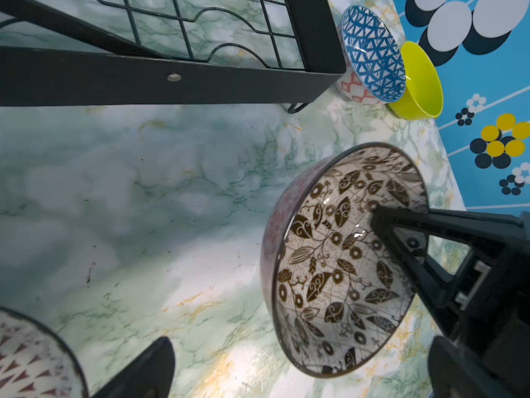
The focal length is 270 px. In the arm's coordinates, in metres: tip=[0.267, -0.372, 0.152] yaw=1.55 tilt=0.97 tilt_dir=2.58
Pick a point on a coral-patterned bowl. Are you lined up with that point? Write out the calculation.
Coral-patterned bowl: at (337, 290)
Spot straight below the gripper: (188, 322)
Offset right in the picture ≈ 0.079 m
Offset up in the picture ≈ 0.021 m
Picture right, in the arm's axes = (cos(yaw), sin(yaw)) = (cos(1.55), sin(1.55)) = (0.021, 1.000)
Picture up, in the arm's axes = (-sin(yaw), cos(yaw)) = (-1.000, 0.021)
Move = offset right × picture right + offset up × picture up = 0.079 × (0.021, 1.000) + 0.021 × (-1.000, 0.021) = (-0.019, 0.079) m
Target = tip + move = (0.267, -0.372) + (-0.019, 0.079) = (0.248, -0.293) m
Distance to move = √((-0.019)² + 0.079²) = 0.081 m
Lined up (within 0.02 m)? 0.081 ≥ 0.02, so no
